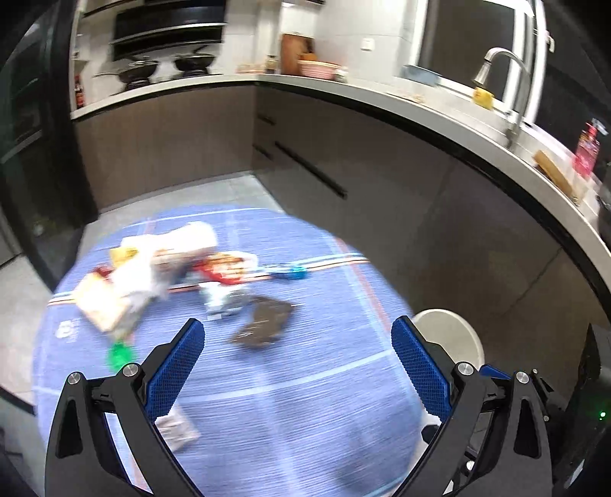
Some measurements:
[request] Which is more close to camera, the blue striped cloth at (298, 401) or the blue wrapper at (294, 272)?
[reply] the blue striped cloth
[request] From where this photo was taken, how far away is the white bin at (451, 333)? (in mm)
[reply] roughly 418 mm
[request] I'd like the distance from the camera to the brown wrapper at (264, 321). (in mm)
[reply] roughly 228 mm
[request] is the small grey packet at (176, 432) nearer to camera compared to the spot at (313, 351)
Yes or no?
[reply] yes
